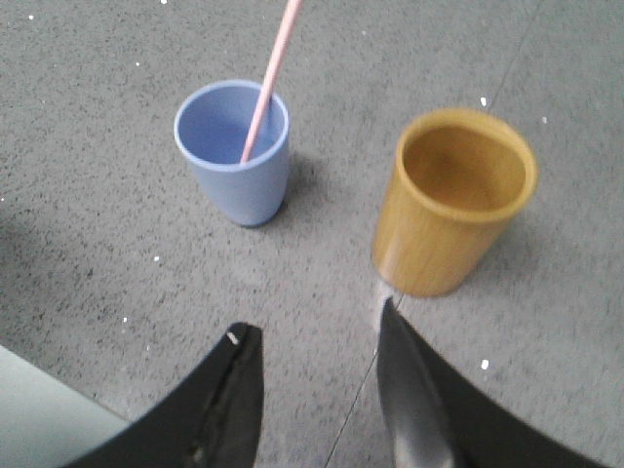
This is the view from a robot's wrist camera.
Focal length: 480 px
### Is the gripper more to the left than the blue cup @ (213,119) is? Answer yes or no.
No.

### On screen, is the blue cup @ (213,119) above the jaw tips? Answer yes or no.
Yes.

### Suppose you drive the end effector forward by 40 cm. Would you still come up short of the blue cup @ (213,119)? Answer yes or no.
No.

